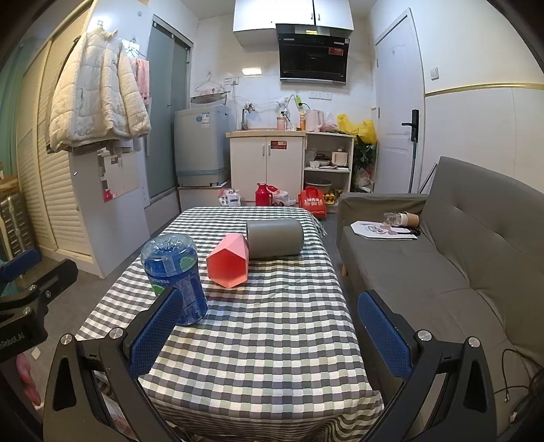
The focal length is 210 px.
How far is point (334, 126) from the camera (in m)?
1.898
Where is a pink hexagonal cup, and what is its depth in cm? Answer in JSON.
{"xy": [227, 261], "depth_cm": 31.0}
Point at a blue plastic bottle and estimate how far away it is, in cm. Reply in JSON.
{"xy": [169, 257], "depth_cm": 20.9}
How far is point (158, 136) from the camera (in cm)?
161.2
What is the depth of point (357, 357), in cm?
19.6
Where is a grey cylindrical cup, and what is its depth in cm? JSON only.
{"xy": [271, 238], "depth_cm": 37.4}
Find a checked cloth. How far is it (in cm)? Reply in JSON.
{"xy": [271, 366], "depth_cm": 19.7}
